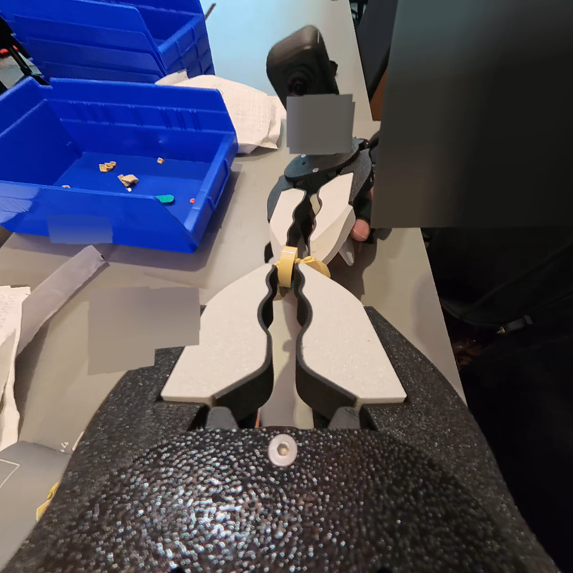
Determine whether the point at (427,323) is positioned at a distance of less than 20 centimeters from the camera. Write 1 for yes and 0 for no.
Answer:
0
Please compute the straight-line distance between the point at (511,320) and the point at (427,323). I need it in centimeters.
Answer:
Looks like 7.0 centimeters.
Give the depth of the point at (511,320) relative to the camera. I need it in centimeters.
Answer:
It's 22.3 centimeters away.
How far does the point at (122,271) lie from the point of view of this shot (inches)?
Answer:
It's about 12.0 inches away.
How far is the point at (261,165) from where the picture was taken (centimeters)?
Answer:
40.5 centimeters.
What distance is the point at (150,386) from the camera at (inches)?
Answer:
Depth: 2.6 inches.
